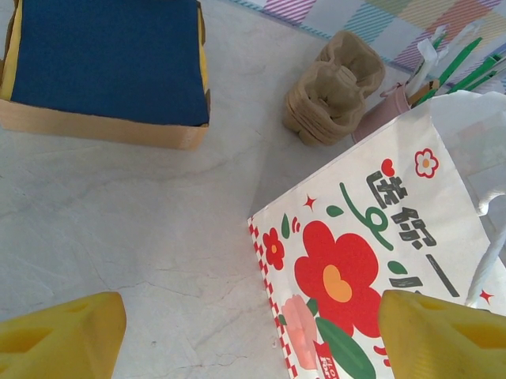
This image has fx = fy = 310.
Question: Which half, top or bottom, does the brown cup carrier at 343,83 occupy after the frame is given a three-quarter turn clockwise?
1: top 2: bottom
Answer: 1

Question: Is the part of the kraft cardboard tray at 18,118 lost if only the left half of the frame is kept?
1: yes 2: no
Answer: 2

